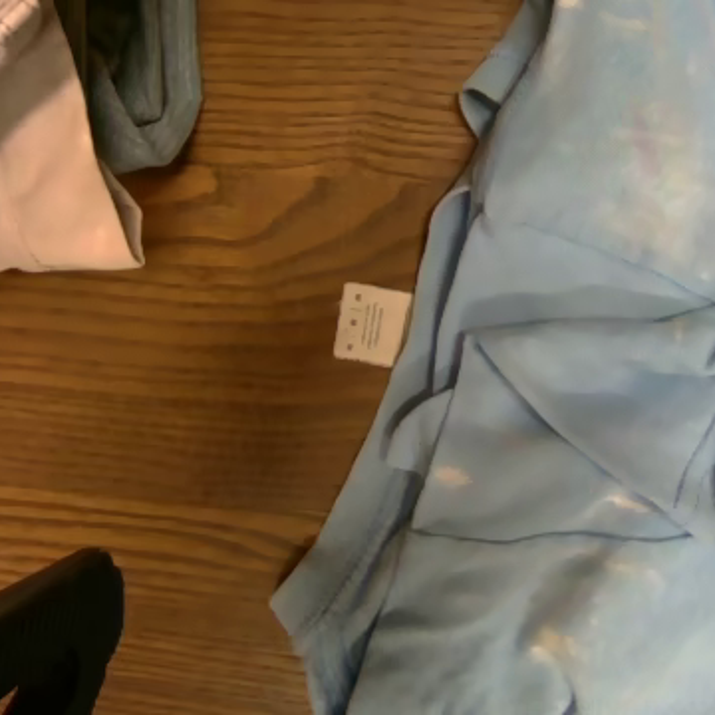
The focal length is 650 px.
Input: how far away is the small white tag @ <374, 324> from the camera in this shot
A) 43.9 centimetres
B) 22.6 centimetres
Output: B)
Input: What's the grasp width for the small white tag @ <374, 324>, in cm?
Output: 2.3 centimetres.
